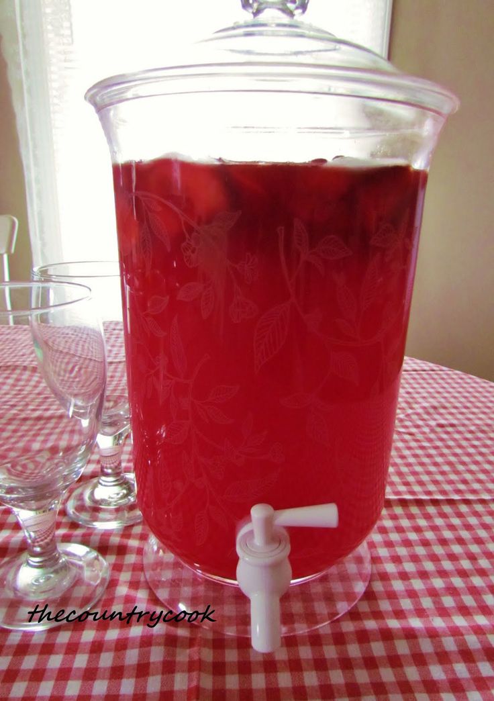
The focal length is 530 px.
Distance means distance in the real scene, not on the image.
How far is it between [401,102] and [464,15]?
1.98 metres

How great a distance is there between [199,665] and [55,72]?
7.60 ft

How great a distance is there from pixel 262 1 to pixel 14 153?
2.08 meters

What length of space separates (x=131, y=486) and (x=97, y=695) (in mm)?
290

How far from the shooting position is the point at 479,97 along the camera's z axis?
189 cm

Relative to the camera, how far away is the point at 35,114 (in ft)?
7.08

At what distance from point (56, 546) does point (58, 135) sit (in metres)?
2.08

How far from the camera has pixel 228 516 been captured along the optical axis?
1.41 ft

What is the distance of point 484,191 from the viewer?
1.93 m

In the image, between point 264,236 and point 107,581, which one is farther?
point 107,581

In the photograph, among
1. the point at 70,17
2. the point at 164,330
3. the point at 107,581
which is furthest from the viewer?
the point at 70,17

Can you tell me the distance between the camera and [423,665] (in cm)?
42

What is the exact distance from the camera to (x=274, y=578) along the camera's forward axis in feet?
1.22

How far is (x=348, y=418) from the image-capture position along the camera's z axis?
42 centimetres

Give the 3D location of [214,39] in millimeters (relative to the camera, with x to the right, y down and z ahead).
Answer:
(-25, -240, 413)

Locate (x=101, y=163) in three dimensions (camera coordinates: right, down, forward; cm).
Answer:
(-62, -79, 226)

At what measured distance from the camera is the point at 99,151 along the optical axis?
7.38ft

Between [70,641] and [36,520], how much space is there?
11cm

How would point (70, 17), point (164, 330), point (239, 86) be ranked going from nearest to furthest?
point (239, 86) → point (164, 330) → point (70, 17)

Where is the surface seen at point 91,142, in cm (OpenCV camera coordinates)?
(-65, -87, 223)

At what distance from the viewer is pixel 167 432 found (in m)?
0.44

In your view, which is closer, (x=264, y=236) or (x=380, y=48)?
(x=264, y=236)
